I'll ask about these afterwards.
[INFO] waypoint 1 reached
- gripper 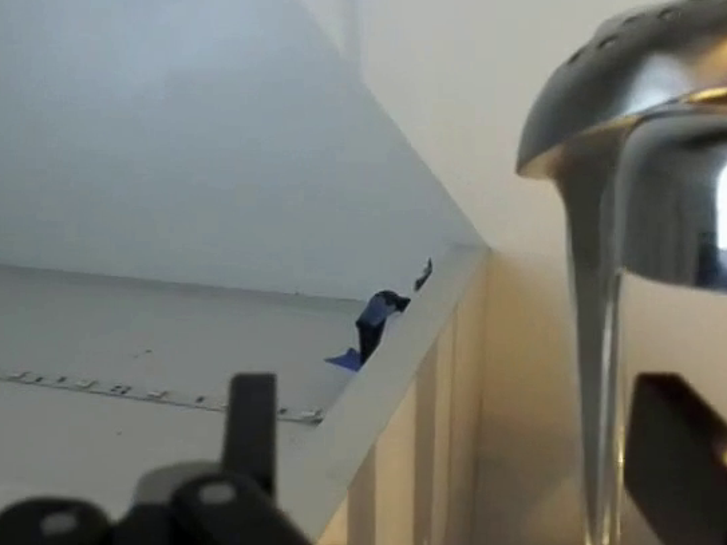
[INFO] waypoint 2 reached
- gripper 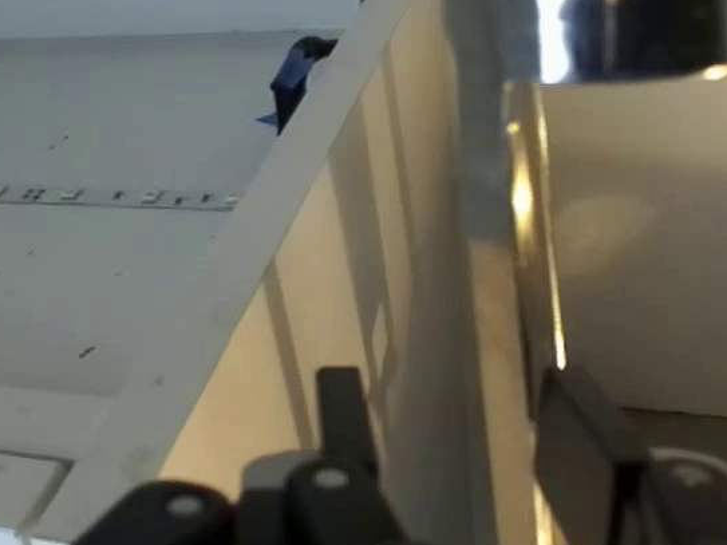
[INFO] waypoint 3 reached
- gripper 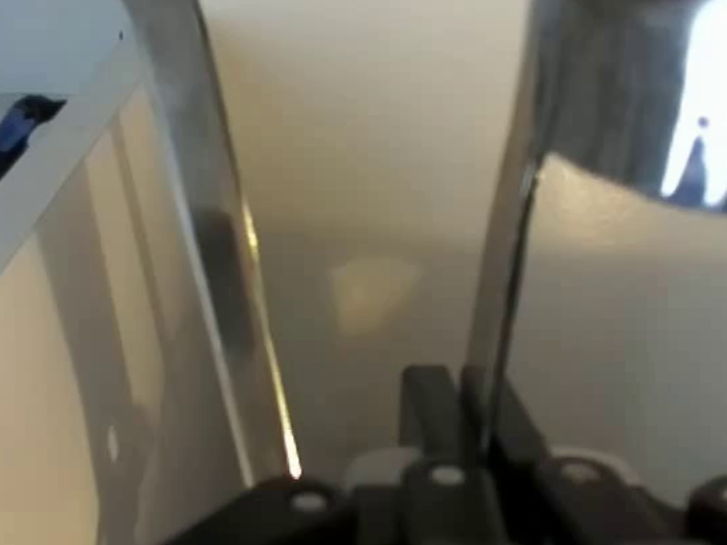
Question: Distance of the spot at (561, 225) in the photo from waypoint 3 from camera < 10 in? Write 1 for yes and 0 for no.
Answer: 0

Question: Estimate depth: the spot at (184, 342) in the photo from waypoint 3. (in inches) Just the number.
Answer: 15.3

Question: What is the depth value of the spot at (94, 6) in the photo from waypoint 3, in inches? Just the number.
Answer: 15.1

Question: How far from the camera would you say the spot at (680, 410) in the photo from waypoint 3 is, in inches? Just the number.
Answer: 18.2

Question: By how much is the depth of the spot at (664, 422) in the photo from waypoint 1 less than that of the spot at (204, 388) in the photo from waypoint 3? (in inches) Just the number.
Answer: 10.4

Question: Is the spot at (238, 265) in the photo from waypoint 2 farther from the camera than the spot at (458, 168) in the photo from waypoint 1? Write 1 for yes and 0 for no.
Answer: 0

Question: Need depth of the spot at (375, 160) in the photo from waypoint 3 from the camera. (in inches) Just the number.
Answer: 16.1

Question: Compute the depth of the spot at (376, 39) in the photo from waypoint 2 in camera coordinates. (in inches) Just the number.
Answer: 14.1

